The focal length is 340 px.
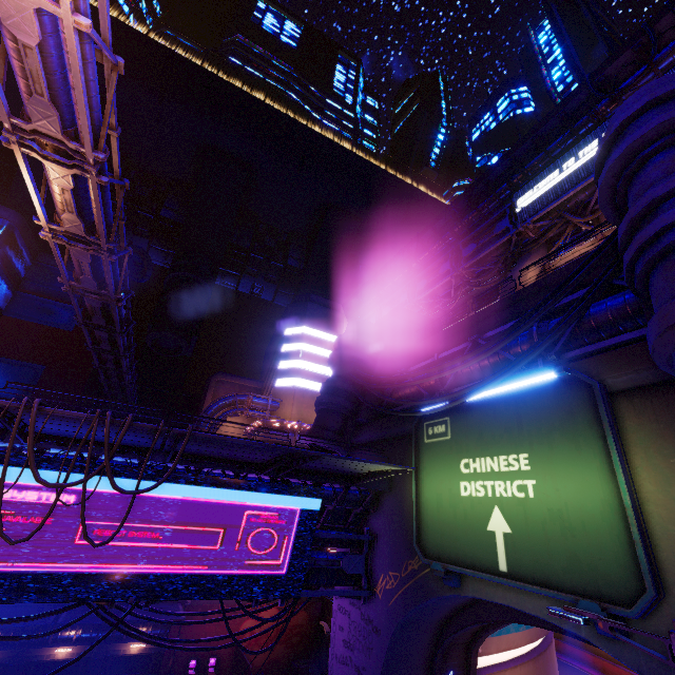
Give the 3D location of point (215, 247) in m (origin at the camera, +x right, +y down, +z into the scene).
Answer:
(-23.82, -17.63, 66.00)

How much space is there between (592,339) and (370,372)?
39.5 feet

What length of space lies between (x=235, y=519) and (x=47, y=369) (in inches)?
1632

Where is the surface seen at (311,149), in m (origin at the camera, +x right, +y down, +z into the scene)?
(-5.10, -37.16, 66.62)

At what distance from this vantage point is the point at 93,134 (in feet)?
35.6

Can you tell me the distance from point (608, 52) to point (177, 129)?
80.7 m

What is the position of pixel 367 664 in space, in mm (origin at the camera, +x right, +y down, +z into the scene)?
(1303, 14198, 14633)

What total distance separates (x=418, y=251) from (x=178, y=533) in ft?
140

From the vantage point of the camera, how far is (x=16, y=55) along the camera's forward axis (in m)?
9.03

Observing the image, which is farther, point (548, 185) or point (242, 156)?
point (242, 156)

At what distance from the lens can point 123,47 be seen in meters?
54.1

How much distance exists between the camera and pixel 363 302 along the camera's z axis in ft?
194

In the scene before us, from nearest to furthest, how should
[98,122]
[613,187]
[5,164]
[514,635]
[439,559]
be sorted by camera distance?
1. [613,187]
2. [98,122]
3. [439,559]
4. [514,635]
5. [5,164]

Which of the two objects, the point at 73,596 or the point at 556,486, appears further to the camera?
the point at 73,596

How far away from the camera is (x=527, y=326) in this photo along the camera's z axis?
10258mm

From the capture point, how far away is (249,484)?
1345 cm

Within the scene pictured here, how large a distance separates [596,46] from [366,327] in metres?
85.0

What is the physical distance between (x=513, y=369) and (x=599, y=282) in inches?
130

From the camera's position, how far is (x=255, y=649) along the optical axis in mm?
30625

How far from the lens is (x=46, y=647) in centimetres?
2508

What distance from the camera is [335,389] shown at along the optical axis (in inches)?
782

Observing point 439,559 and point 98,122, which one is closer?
point 98,122

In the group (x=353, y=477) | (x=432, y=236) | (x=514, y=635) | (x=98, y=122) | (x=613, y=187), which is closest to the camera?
(x=613, y=187)
